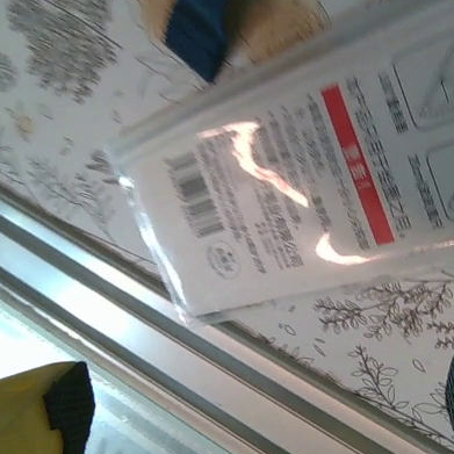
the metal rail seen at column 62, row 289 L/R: Left.
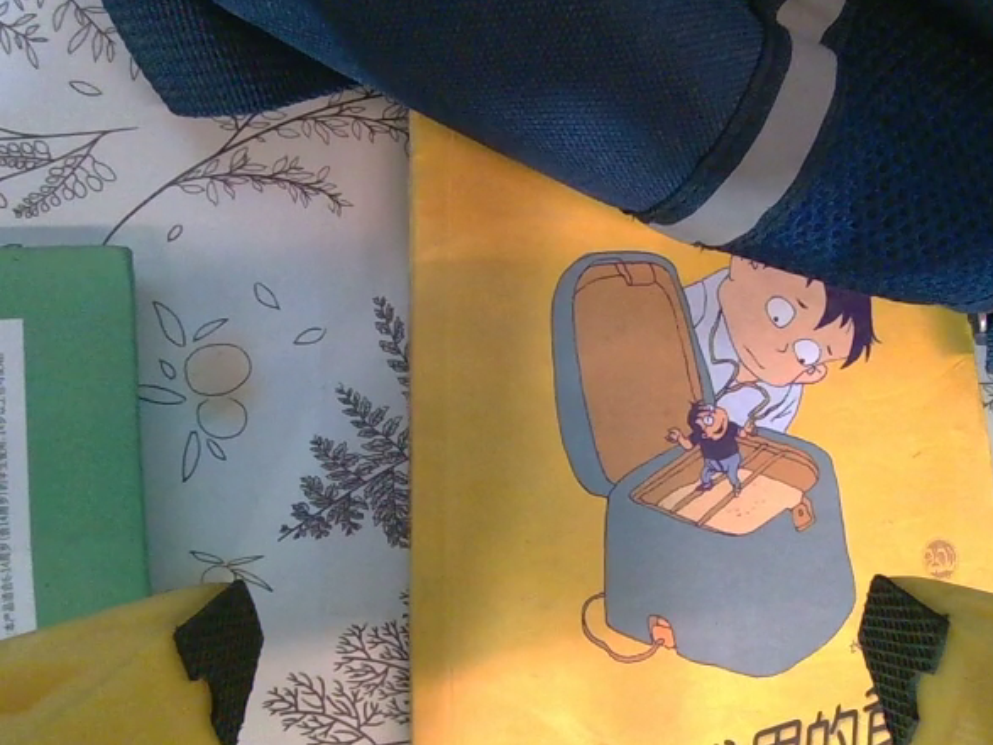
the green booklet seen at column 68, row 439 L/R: Left.
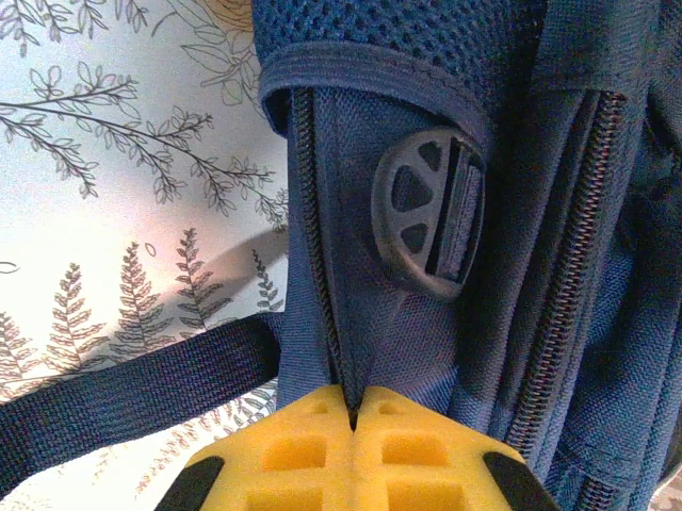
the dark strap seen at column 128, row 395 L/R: Left.
